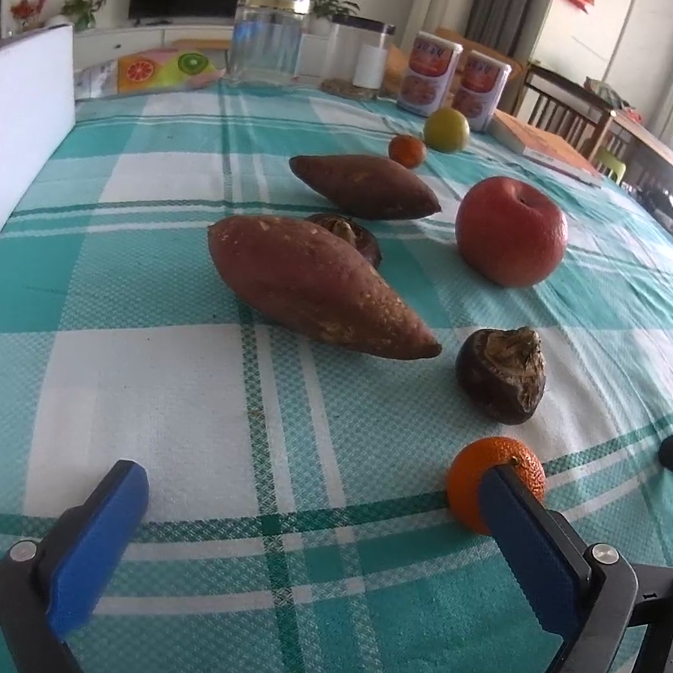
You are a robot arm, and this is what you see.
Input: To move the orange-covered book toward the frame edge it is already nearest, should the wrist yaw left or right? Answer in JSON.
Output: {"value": "left"}
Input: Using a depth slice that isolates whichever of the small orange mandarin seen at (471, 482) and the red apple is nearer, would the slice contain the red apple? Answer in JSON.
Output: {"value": "no"}
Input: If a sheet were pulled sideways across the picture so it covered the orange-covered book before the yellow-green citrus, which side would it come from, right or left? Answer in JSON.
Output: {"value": "right"}
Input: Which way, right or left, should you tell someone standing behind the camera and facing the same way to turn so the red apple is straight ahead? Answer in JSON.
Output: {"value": "right"}
